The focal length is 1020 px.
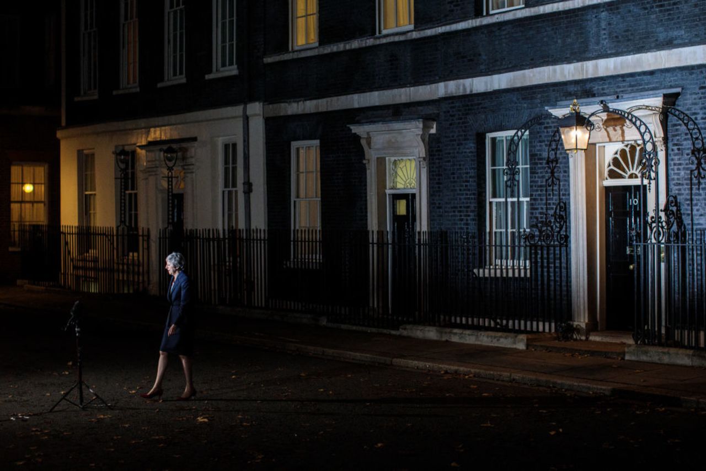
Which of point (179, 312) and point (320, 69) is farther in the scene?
point (320, 69)

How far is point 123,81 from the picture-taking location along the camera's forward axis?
2595 cm

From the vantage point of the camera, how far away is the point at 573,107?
48.4 feet

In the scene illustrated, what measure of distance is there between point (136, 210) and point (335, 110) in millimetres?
7767

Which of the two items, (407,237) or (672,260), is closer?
(672,260)

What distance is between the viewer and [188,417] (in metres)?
10.3

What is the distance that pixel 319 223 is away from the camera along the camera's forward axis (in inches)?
818

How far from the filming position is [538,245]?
1515 cm

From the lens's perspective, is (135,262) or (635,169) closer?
(635,169)

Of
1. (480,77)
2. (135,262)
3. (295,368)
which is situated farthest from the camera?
(135,262)

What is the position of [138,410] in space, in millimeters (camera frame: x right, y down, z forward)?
(-2245, 1824, 10688)

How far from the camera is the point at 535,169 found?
1614cm

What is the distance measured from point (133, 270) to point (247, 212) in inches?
174

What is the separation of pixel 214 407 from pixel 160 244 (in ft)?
41.5

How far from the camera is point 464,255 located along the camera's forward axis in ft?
55.6

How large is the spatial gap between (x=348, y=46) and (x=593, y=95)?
18.8 ft

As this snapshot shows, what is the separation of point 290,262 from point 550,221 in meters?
6.67

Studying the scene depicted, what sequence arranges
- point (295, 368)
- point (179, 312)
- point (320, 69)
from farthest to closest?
1. point (320, 69)
2. point (295, 368)
3. point (179, 312)

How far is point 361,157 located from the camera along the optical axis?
64.0 feet

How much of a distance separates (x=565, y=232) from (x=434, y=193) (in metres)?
3.03

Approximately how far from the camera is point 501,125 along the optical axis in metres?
16.7

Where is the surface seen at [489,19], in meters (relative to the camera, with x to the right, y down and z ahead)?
(2.23, -3.54, 16.73)

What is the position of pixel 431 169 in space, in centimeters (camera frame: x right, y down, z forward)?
(138, -117, 1806)
